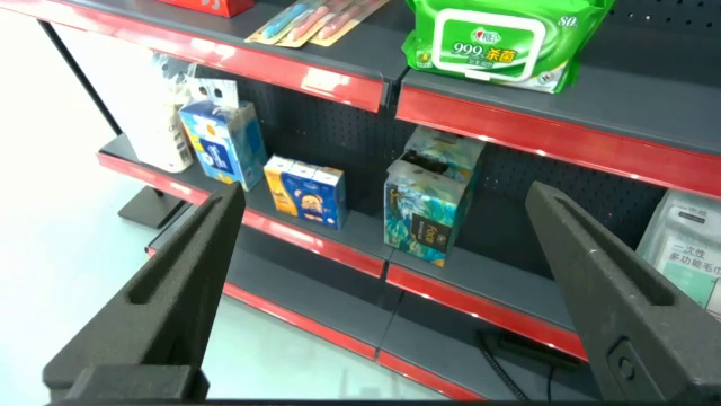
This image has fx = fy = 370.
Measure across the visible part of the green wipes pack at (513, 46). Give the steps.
Physical span ≈ 21.0 cm
Opposite edges: (403, 46), (582, 46)
Apparent span = 582 − 403 = 179 px
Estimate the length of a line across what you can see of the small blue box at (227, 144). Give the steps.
Physical span ≈ 15.3 cm
Opposite edges: (196, 153), (260, 135)
Apparent span = √((260 − 196)² + (153 − 135)²) = 66 px
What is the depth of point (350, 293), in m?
1.069
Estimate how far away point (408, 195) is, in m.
0.625
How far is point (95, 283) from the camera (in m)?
1.298
